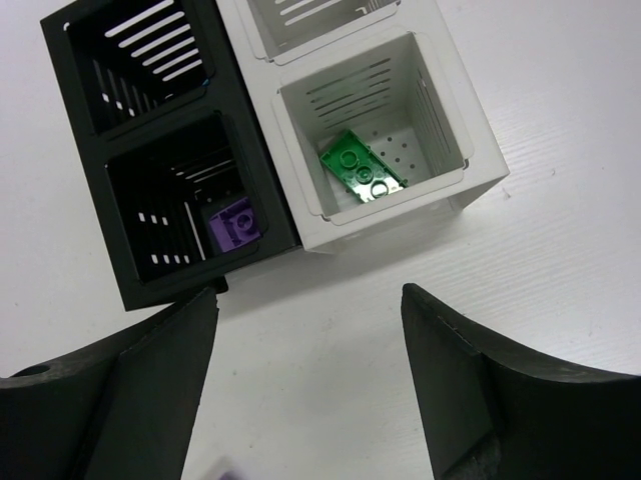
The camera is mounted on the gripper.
1. If one arm comes in from the left edge of the photo and another from the right, which arm is nearer to the black container at (172, 147), left or right?
left
2. If the black container at (172, 147) slid sideways at a constant speed, which way, left or right, would get it out of the photo later?
right
